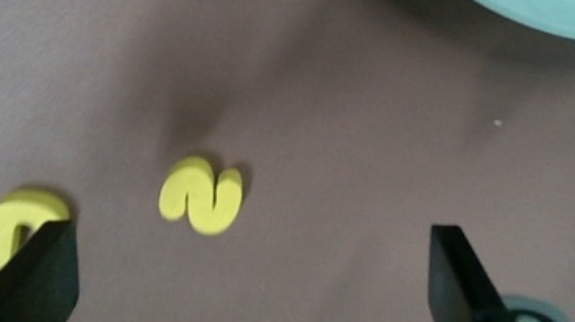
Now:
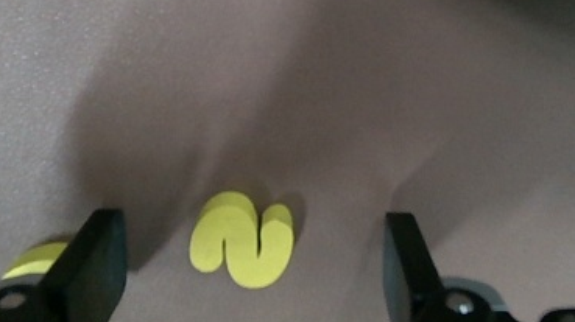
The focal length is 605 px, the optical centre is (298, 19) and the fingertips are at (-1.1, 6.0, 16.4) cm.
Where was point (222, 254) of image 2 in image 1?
[184, 205]
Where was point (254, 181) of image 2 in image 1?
[212, 148]
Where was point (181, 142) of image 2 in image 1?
[156, 115]
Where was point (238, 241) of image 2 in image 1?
[198, 195]
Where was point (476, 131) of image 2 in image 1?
[389, 114]
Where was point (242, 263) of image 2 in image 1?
[200, 213]
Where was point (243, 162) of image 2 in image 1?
[204, 132]
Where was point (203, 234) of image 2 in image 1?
[170, 189]
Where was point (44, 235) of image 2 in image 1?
[40, 186]
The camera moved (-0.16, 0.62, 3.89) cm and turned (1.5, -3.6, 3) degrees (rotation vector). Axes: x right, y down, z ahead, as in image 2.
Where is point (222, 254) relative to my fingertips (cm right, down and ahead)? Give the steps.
Same point in image 1: (184, 205)
Lens distortion: small
With the camera's turn undone = (184, 205) rotated by (-1.5, 3.6, -3) degrees = (232, 225)
Disparity in y = 225 - 254 = -29 px
Pixels from centre = 225 - 19 = 206 px
Depth = (focal length * move down - pixels from centre * move ahead) / disparity = (605 * 0.62 - 206 * 3.89) / (-29) = (375.1 - 801.34) / (-29) = -426.24 / (-29) = 14.7 cm
Right of the camera = (x - centre x) * depth / focal length = (222 - 298) * 14.7 / 605 = -1.8 cm
Down from the camera = (y - centre y) * depth / focal length = (254 - 19) * 14.7 / 605 = 5.7 cm
From the fingertips = (right, down, depth) - fingertips = (-1.8, 5.7, 14.7) - (-1.1, 6.0, 16.4) = (-0.7, -0.3, -1.7) cm
Between the fingers? yes
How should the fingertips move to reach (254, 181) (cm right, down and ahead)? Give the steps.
Same point in image 1: (212, 148)
Lens distortion: small
With the camera's turn undone = (212, 148) rotated by (-1.5, 3.6, -3) degrees = (257, 167)
Disparity in y = 167 - 181 = -14 px
Pixels from centre = 167 - 19 = 148 px
Depth = (focal length * move down - pixels from centre * move ahead) / disparity = (605 * 0.62 - 148 * 3.89) / (-14) = (375.1 - 575.72) / (-14) = -200.62 / (-14) = 14.3 cm
Right of the camera = (x - centre x) * depth / focal length = (254 - 298) * 14.3 / 605 = -1.0 cm
Down from the camera = (y - centre y) * depth / focal length = (181 - 19) * 14.3 / 605 = 3.8 cm
From the fingertips = (right, down, depth) - fingertips = (-1.0, 3.8, 14.3) - (-1.1, 6.0, 16.4) = (0.1, -2.2, -2.1) cm
Between the fingers? no
